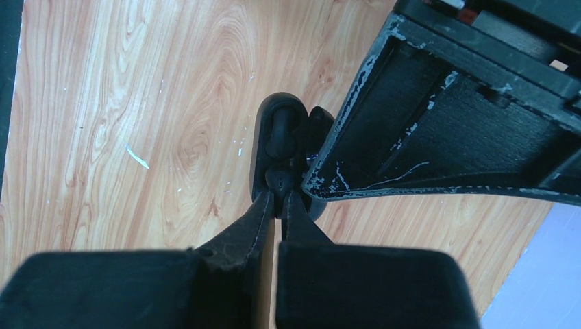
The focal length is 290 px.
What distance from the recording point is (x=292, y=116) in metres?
0.14

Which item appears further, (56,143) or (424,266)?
(56,143)

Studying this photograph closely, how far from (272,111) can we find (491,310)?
22.98 inches

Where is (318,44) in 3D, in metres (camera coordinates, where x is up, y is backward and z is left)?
(0.123, -0.307, -0.032)

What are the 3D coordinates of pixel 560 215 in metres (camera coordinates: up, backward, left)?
(-0.081, -0.447, -0.419)

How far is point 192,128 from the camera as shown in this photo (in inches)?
12.09

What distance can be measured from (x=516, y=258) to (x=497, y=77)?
0.55 m

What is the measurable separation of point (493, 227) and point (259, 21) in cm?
44.9

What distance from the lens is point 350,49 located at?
31.5 cm

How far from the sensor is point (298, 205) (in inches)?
4.61

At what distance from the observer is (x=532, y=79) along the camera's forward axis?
0.07 meters

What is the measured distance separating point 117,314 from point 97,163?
1.056ft

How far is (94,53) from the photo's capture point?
10.51 inches

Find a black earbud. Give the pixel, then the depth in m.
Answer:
(277, 180), 0.141 m

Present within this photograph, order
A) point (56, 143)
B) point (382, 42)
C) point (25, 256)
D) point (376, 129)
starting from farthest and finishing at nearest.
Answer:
point (25, 256) > point (56, 143) > point (376, 129) > point (382, 42)

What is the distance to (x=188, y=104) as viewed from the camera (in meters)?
0.30

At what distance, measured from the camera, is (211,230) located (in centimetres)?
35.0
